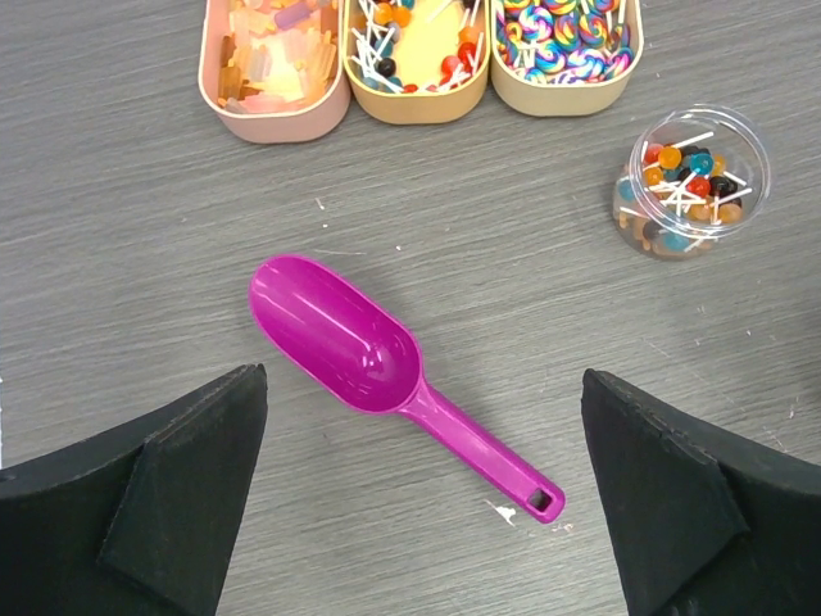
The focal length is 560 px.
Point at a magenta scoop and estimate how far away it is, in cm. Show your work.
Position in the image: (363, 349)
Endpoints: (255, 270), (561, 510)
Span in pixels = sqrt((561 - 255)^2 + (510 - 270)^2) = 389 px
Actual span: about 23.1 cm
Depth = focal length * actual span / span in pixels = 560 * 23.1 / 389 = 33.3 cm
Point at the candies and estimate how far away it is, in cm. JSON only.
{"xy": [566, 32], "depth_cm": 40.2}
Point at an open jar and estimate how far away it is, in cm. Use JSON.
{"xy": [690, 180], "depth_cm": 35.4}
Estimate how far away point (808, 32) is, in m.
0.41
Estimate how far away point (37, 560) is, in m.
0.06
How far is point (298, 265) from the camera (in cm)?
33.5
